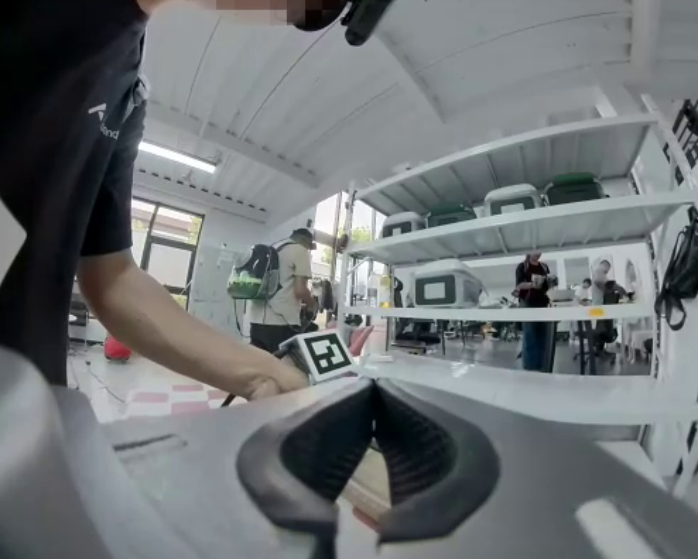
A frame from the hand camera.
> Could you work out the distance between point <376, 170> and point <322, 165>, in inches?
Roughly 35.8 in
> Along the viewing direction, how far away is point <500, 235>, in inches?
Roughly 39.8 in
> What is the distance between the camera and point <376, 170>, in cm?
Roughly 258.6 cm
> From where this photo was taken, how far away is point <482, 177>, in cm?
Roughly 119.2 cm
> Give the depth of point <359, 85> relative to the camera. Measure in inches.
Roughly 63.4 in
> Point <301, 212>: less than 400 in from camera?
Yes
